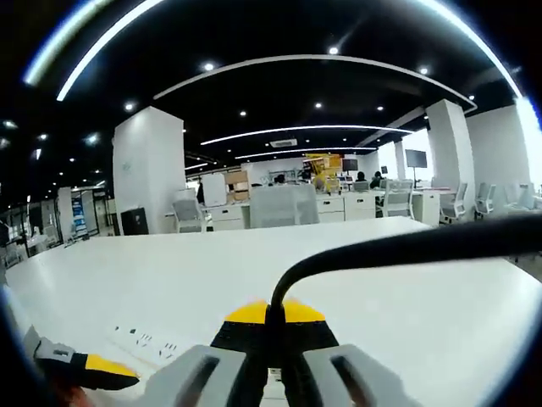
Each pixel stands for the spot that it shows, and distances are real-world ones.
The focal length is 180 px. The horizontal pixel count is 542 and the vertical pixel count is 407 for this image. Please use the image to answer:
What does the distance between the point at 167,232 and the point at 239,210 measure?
1.340m

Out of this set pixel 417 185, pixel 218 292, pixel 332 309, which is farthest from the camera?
pixel 417 185

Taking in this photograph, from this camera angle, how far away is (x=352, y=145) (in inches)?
198.64

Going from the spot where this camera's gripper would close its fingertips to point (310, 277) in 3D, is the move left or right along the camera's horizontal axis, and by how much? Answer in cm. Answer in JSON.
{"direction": "right", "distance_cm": 5.2}

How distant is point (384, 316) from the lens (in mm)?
160

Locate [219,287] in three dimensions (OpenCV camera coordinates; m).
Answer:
(-0.094, 0.125, 0.284)

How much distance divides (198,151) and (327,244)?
211.46 inches

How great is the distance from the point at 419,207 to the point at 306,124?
3925 millimetres

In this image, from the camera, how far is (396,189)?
1.767m

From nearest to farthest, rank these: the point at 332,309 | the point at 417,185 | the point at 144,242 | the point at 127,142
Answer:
the point at 332,309 < the point at 144,242 < the point at 127,142 < the point at 417,185

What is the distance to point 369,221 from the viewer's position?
0.615 metres

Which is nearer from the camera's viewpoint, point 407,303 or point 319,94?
point 407,303

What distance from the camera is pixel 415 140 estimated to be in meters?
4.125

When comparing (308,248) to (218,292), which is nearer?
(218,292)

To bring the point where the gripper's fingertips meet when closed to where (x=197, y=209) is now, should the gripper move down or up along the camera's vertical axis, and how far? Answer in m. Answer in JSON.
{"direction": "up", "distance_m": 0.122}

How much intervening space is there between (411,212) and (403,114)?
3.602m

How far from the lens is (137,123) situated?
193.2 centimetres

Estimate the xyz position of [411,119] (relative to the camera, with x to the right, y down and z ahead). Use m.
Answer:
(3.879, -2.714, 3.367)

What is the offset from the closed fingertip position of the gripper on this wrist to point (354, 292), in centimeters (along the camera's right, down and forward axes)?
(10.7, 5.7, 9.8)

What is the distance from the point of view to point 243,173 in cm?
278.8

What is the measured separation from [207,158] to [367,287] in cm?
549.1

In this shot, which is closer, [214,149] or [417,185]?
[417,185]

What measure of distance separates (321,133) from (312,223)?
4.693 m

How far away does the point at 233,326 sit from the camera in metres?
0.088

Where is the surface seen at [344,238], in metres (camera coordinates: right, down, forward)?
(0.197, 0.065, 0.469)

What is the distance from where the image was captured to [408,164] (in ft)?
8.566

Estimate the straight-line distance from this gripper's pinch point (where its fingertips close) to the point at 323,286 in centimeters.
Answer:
15.6
